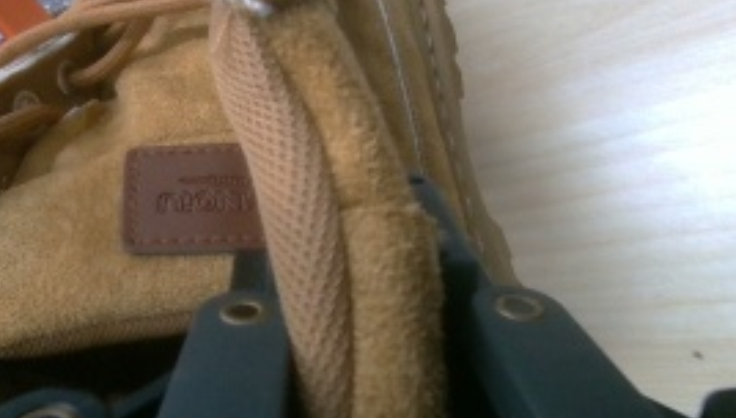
Judging by eye, the spot at pixel x=547, y=163 is 25.7 centimetres from the camera.
Subtracting the depth of the spot at pixel x=204, y=400 from that of the spot at pixel x=70, y=336 gives 3.6 centimetres.
In camera coordinates, the spot at pixel x=31, y=237 has a depth of 10.7 centimetres.
The spot at pixel x=322, y=356 appears at a camera distance of 7.0 centimetres.
With the spot at pixel x=328, y=229 set to zero depth, the spot at pixel x=649, y=380 sits at 15.9 centimetres.
